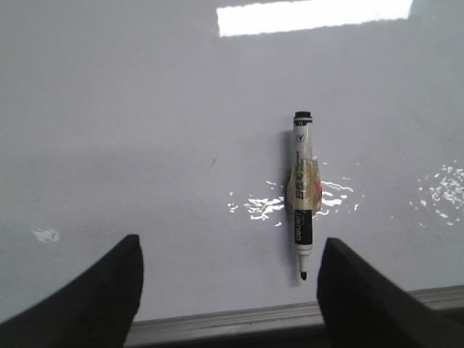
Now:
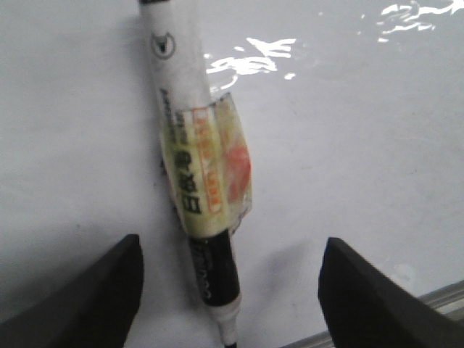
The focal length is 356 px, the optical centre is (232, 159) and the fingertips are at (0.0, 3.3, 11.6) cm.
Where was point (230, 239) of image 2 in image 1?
[312, 216]
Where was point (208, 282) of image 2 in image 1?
[300, 231]
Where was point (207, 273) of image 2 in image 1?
[301, 227]
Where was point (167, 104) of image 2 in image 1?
[297, 156]
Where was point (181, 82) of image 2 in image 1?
[304, 149]
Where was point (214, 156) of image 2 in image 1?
[311, 177]
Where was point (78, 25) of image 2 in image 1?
[264, 131]
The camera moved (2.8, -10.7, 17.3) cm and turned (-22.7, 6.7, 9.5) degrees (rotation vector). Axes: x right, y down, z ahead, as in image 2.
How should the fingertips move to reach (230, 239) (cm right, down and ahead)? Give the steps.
Match in image 1: (312, 216)
Lens distortion: small
Corrected for the turn = (312, 216) rotated by (22.7, -6.7, -9.5) degrees = (267, 63)
Disparity in y = 63 - 239 = -176 px
Pixels from centre = 63 - 159 = -96 px
Depth = (focal length * move down - pixels from centre * move ahead) / disparity = (356 * (-10.7) - (-96) * 17.3) / (-176) = (-3809.2 - (-1660.8)) / (-176) = -2148.4 / (-176) = 12.2 cm
Right of the camera = (x - centre x) * depth / focal length = (230 - 232) * 12.2 / 356 = -0.1 cm
Down from the camera = (y - centre y) * depth / focal length = (239 - 159) * 12.2 / 356 = 2.7 cm
From the fingertips = (right, down, depth) - fingertips = (-0.1, 2.7, 12.2) - (0.0, 3.3, 11.6) = (-0.1, -0.6, 0.6) cm
Would closing now pinch that exact spot? maybe
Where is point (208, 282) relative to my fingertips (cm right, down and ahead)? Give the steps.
Match in image 1: (300, 231)
Lens distortion: small
Corrected for the turn = (300, 231) rotated by (22.7, -6.7, -9.5) degrees = (256, 80)
Disparity in y = 80 - 282 = -202 px
Pixels from centre = 80 - 159 = -79 px
Depth = (focal length * move down - pixels from centre * move ahead) / disparity = (356 * (-10.7) - (-79) * 17.3) / (-202) = (-3809.2 - (-1366.7)) / (-202) = -2442.5 / (-202) = 12.1 cm
Right of the camera = (x - centre x) * depth / focal length = (208 - 232) * 12.1 / 356 = -0.8 cm
Down from the camera = (y - centre y) * depth / focal length = (282 - 159) * 12.1 / 356 = 4.2 cm
From the fingertips = (right, down, depth) - fingertips = (-0.8, 4.2, 12.1) - (0.0, 3.3, 11.6) = (-0.8, 0.9, 0.5) cm
Would closing now pinch that exact spot? yes
